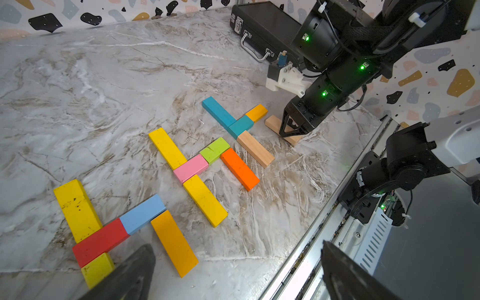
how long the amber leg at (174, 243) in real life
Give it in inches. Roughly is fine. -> Approximately 3 in.
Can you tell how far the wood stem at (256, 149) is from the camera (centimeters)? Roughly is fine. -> Approximately 37 cm.
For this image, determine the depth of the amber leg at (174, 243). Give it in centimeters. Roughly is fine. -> Approximately 25 cm.
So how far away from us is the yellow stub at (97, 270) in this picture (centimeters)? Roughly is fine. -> Approximately 22 cm.
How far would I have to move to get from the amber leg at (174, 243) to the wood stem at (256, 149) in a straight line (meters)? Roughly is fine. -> Approximately 0.22 m.
